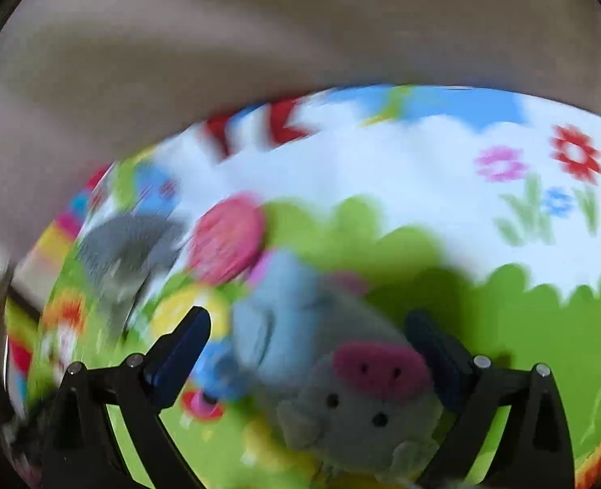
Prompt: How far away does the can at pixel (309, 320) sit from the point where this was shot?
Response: I can't tell, because I don't see any can.

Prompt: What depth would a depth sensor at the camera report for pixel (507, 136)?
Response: 91 mm

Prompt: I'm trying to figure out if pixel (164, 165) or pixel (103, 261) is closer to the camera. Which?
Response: pixel (103, 261)

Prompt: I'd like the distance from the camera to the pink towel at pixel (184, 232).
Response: I'd need a view that shows the pink towel, and this one doesn't.

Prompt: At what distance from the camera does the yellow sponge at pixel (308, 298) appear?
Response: I can't find the yellow sponge in this picture.

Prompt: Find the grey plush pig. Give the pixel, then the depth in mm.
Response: (345, 374), 85 mm

